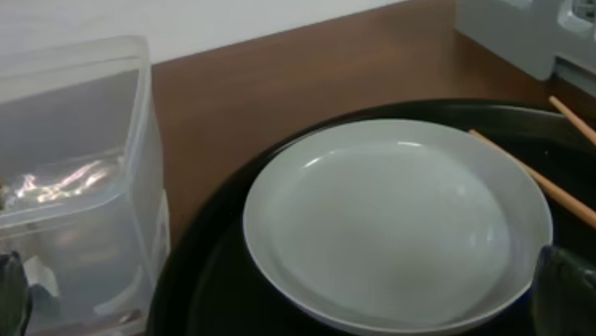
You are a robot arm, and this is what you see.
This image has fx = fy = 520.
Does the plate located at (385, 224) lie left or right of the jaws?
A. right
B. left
A

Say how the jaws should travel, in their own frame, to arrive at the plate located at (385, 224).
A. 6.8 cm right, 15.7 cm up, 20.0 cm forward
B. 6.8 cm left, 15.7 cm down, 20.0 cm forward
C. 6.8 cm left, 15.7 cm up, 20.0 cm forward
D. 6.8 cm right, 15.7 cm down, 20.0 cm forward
D

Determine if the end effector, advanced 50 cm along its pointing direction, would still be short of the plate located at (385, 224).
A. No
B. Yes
A

